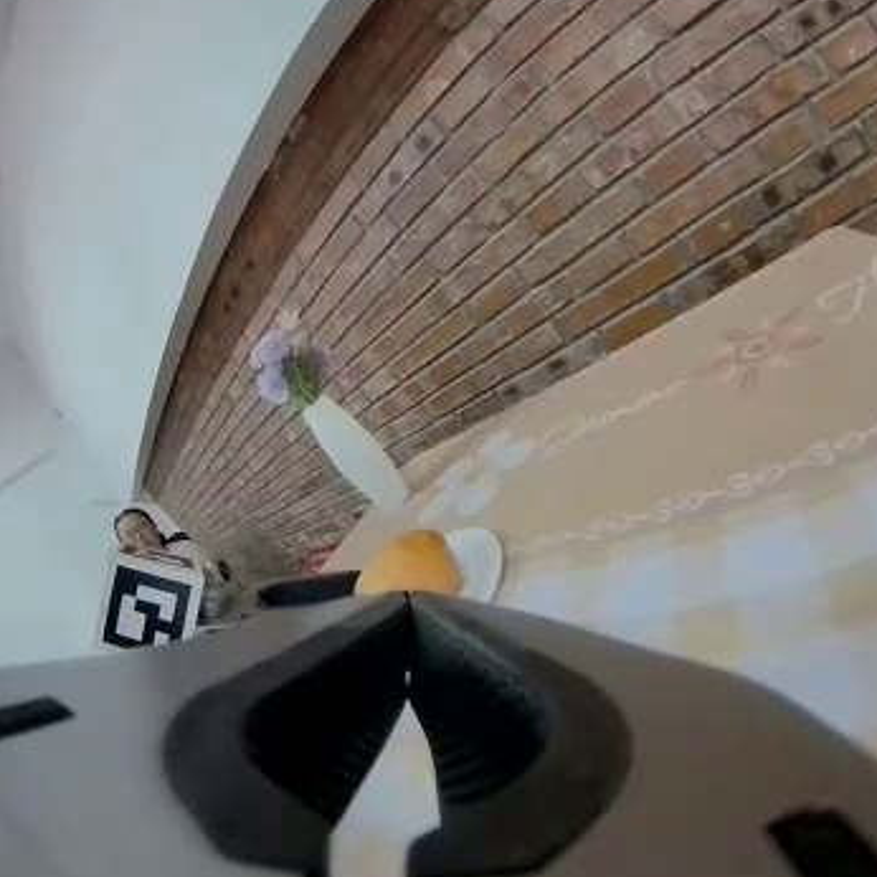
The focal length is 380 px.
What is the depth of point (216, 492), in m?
1.847
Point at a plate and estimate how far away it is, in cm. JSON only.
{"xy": [480, 553], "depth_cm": 32.6}
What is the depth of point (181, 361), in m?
1.361
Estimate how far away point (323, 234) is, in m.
0.794
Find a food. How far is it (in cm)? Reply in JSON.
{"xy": [416, 563], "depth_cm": 28.3}
